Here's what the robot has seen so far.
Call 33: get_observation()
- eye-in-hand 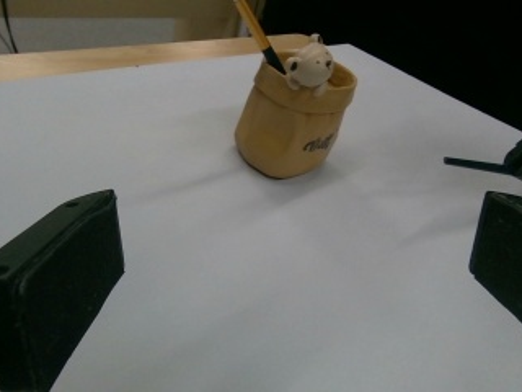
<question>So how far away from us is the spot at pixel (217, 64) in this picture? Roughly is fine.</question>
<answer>43 cm.</answer>
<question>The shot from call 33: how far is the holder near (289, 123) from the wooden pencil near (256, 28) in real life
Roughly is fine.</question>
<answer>7 cm.</answer>
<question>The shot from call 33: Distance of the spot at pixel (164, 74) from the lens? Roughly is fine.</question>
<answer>38 cm.</answer>
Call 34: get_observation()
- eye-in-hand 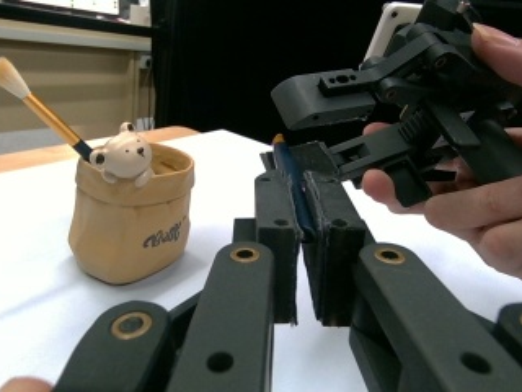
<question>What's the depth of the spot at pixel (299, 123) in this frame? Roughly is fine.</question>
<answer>16 cm.</answer>
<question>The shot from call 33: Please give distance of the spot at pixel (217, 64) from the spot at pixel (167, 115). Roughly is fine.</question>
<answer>15 cm.</answer>
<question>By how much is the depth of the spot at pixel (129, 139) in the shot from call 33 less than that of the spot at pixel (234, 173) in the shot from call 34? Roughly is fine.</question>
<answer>18 cm.</answer>
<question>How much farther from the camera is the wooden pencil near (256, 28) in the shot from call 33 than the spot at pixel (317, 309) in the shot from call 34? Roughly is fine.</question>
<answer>14 cm.</answer>
